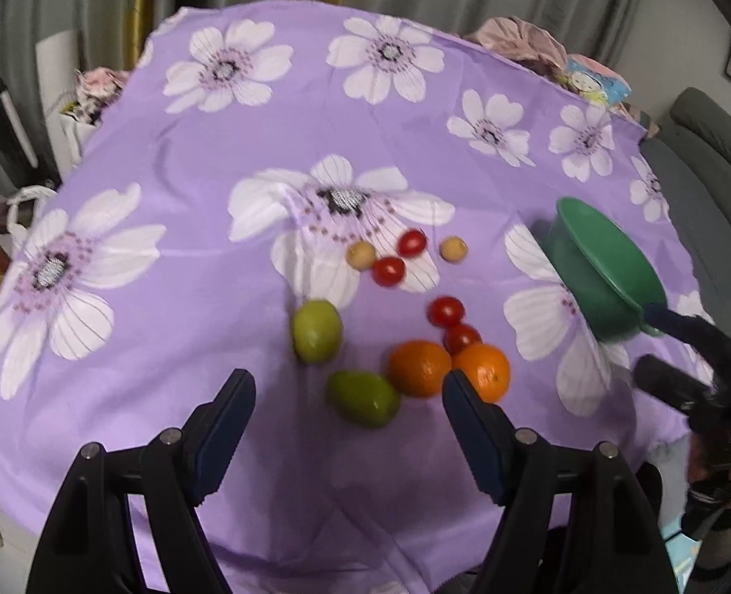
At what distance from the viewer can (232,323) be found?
19.1 cm

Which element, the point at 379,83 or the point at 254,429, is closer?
the point at 254,429

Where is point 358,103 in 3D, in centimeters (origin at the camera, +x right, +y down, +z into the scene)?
(-1.0, -37.4, 51.1)

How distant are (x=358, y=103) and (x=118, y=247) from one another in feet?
1.61

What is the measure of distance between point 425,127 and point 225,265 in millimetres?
490

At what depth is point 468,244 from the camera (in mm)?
318

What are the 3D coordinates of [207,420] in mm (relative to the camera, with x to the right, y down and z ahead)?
(-46, 36, 77)

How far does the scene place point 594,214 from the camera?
0.34 metres

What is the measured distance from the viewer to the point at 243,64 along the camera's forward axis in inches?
17.02

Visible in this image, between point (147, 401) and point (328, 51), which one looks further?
point (328, 51)

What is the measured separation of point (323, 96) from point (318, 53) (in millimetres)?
100

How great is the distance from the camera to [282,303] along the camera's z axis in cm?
19.5

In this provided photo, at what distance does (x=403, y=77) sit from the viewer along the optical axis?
1.679ft

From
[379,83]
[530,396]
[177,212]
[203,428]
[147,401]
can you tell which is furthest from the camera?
[379,83]

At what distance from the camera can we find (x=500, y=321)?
0.887 ft

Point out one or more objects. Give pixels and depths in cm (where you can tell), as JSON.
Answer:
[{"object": "purple flowered cloth", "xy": [192, 132], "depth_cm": 35.6}, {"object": "grey chair", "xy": [709, 132]}]

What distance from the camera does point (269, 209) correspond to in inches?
9.87

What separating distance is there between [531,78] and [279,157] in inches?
24.33
